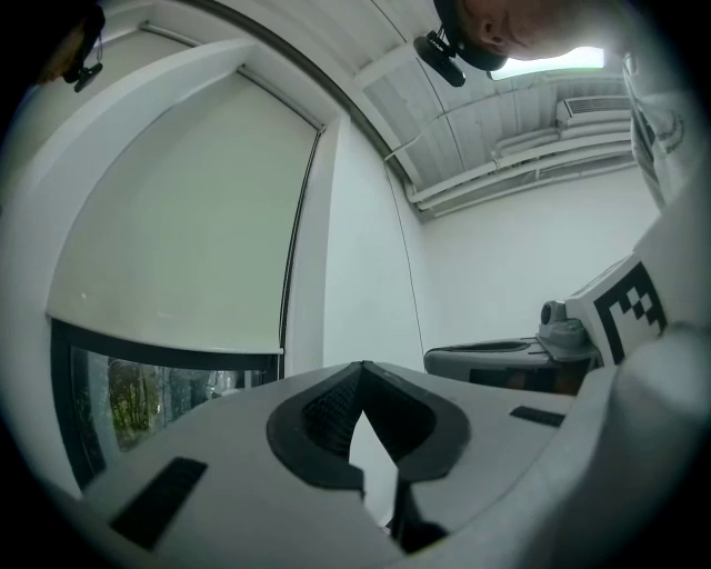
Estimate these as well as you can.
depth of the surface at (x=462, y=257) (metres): 1.594
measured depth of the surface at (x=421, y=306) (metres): 1.197
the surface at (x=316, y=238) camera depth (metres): 0.593
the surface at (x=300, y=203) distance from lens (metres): 0.733
